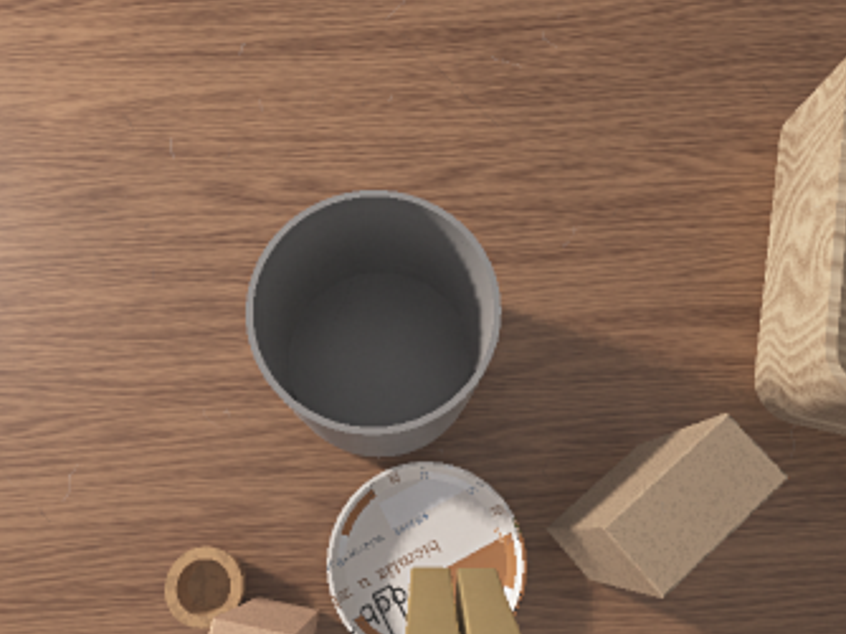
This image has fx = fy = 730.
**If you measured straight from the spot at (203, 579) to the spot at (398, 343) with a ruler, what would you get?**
approximately 5.0 inches

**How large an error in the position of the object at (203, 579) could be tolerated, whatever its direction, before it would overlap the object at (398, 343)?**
approximately 2.3 inches

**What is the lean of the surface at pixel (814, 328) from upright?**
approximately 1 degree

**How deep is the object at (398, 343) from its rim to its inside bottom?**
approximately 3.0 inches

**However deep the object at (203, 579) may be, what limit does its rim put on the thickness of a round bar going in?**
approximately 0.8 inches

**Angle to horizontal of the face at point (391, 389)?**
approximately 0 degrees

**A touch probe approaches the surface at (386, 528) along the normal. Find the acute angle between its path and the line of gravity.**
approximately 0 degrees

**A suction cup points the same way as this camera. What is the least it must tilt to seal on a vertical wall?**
approximately 73 degrees

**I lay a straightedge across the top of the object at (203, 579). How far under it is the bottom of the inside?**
approximately 0.5 inches

